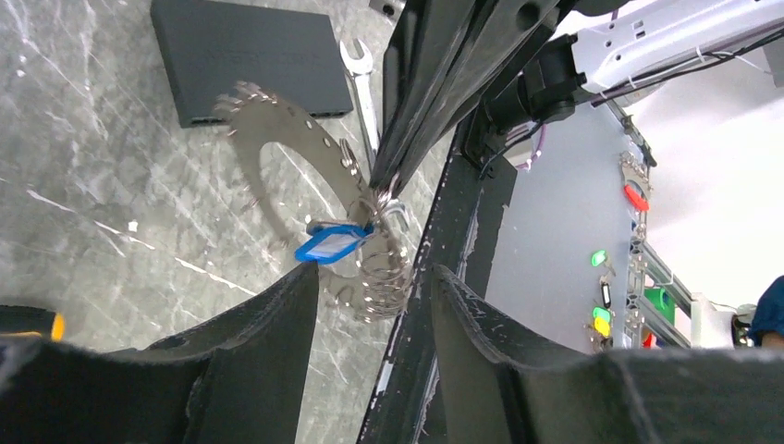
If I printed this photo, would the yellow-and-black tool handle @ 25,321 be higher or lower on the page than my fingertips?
Lower
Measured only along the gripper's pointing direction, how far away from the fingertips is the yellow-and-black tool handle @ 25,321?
Approximately 19 mm
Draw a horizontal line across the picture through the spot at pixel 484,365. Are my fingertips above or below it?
Above
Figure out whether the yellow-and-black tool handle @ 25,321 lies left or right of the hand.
Left
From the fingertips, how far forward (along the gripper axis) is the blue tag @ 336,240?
Approximately 20 mm
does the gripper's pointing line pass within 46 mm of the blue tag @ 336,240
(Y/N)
Y
